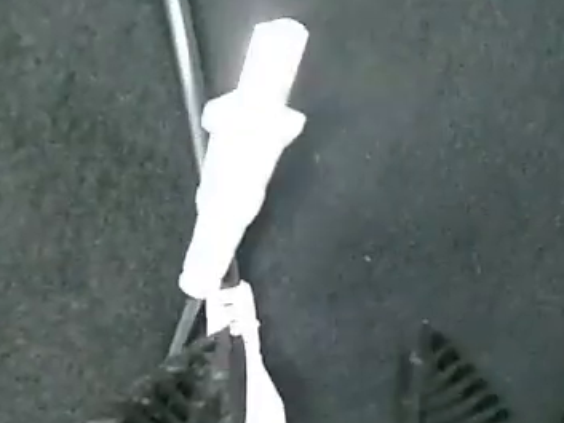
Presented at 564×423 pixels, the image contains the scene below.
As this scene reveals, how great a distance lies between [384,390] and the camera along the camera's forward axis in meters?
0.159

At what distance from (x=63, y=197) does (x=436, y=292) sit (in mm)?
80

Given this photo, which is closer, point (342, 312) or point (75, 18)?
point (75, 18)

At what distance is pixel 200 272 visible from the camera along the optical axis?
13.4cm

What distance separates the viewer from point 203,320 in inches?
5.68

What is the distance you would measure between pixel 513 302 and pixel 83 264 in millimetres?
93

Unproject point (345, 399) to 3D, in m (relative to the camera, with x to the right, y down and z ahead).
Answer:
(0.014, 0.042, 0.158)

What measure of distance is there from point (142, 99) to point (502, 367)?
0.099m

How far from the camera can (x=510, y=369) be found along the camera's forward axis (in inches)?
6.49

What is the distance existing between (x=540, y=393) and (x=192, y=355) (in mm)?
90

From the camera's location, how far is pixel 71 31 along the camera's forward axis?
0.127 m

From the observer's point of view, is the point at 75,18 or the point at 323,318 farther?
the point at 323,318

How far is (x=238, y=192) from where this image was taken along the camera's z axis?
134 millimetres

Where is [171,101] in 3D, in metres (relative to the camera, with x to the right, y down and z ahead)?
(-0.020, -0.020, 0.134)

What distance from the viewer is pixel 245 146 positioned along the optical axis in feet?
0.435

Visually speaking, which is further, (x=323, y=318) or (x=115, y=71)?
(x=323, y=318)

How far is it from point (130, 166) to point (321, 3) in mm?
47

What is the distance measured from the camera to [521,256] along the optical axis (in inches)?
6.26

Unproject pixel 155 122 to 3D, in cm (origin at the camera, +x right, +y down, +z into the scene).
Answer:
(-2.3, -1.6, 13.4)

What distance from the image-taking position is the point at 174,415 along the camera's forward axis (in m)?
0.108
